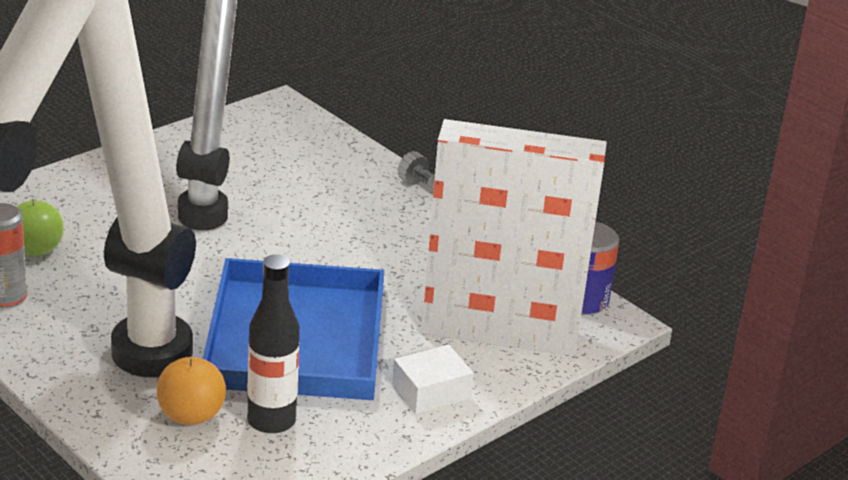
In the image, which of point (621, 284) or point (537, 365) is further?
point (621, 284)

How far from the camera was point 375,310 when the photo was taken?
2.274 metres

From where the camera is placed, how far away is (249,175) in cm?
254.9

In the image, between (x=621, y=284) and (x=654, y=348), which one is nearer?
(x=654, y=348)

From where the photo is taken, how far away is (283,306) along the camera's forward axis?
6.455ft

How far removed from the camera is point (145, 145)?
1924 millimetres

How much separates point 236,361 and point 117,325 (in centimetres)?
15.8

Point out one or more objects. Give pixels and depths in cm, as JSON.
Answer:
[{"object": "bolt", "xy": [415, 169], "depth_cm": 254.2}, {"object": "bottle", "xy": [273, 353], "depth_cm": 198.2}]

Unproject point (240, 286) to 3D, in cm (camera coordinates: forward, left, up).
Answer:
(229.8, 24.9, -6.3)

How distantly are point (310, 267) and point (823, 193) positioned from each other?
1.001m

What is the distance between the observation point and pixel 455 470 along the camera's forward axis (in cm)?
323.6

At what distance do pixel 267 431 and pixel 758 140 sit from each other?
2.651 m

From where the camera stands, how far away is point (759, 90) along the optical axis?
15.306 feet

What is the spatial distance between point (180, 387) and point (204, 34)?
1.825 ft

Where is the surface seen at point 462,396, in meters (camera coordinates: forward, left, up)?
(2.123, -0.048, -0.196)

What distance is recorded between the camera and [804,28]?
9.089 ft

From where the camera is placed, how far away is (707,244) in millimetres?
3980

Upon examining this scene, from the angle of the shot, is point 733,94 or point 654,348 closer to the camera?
point 654,348
